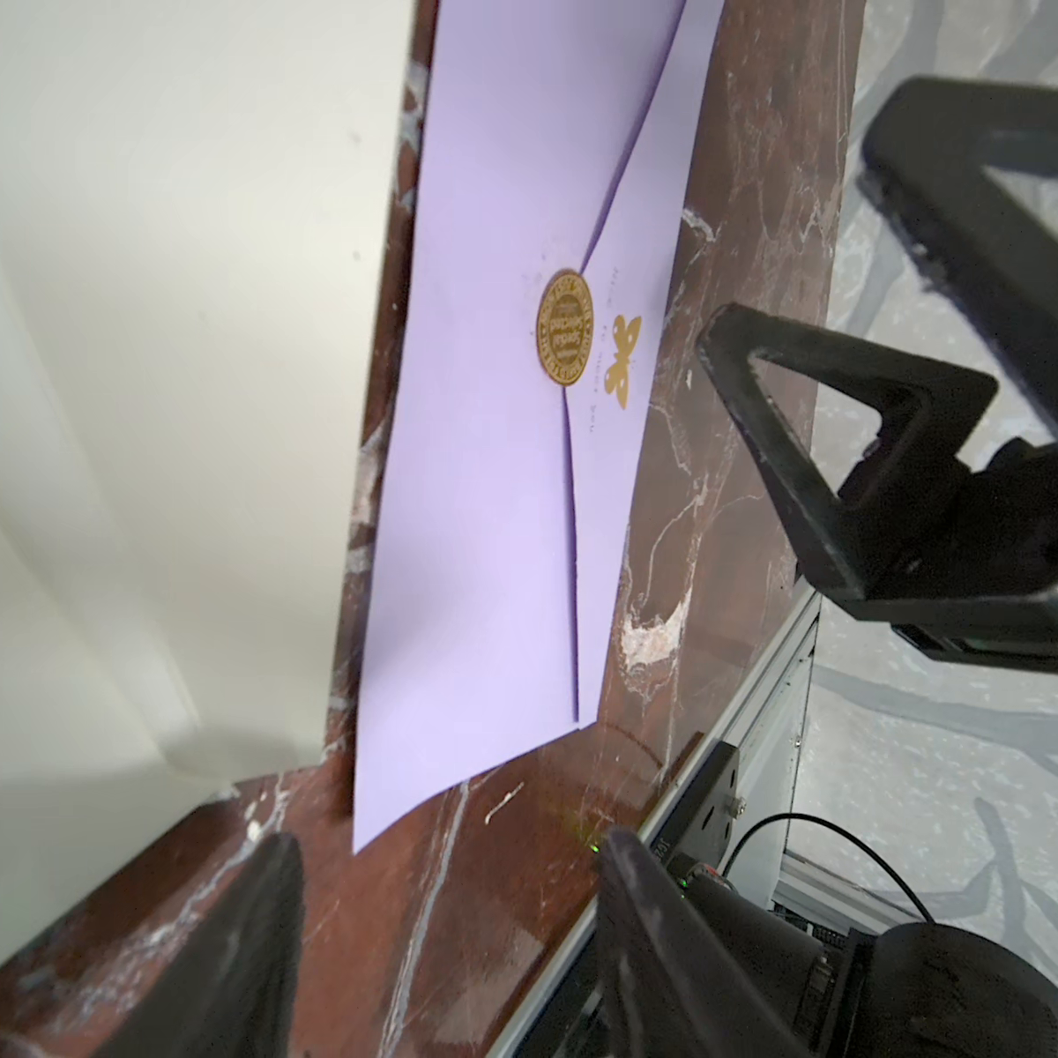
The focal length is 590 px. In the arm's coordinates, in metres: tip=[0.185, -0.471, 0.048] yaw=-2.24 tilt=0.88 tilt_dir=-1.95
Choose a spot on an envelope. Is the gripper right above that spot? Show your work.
Envelope: pixel (562, 112)
Going straight down, the gripper lands at: (322, 771)
Offset right in the picture ~ 0.072 m
Offset up in the picture ~ 0.125 m
Picture right, in the arm's axes = (cos(yaw), sin(yaw)) = (cos(-2.24), sin(-2.24)) = (-0.620, -0.784)
Picture up, in the arm's axes = (-sin(yaw), cos(yaw)) = (0.784, -0.620)
Move = offset right * picture right + offset up * picture up = 0.072 * (-0.620, -0.784) + 0.125 * (0.784, -0.620) = (0.053, -0.134) m
Target = tip + move = (0.185, -0.471) + (0.053, -0.134) = (0.238, -0.605) m
Length of the move = sqrt(0.053**2 + (-0.134)**2) = 0.144 m
Lined up (within 0.02 m)? 0.144 >= 0.02, so no
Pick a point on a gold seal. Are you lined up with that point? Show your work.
Gold seal: pixel (569, 310)
Going straight down, the gripper lands at: (322, 771)
Offset right in the picture ~ 0.080 m
Offset up in the picture ~ 0.085 m
Picture right, in the arm's axes = (cos(yaw), sin(yaw)) = (cos(-2.24), sin(-2.24)) = (-0.620, -0.784)
Picture up, in the arm's axes = (-sin(yaw), cos(yaw)) = (0.784, -0.620)
Move = offset right * picture right + offset up * picture up = 0.080 * (-0.620, -0.784) + 0.085 * (0.784, -0.620) = (0.017, -0.115) m
Target = tip + move = (0.185, -0.471) + (0.017, -0.115) = (0.202, -0.586) m
Length of the move = sqrt(0.017**2 + (-0.115)**2) = 0.116 m
Lined up (within 0.02 m)? 0.116 >= 0.02, so no
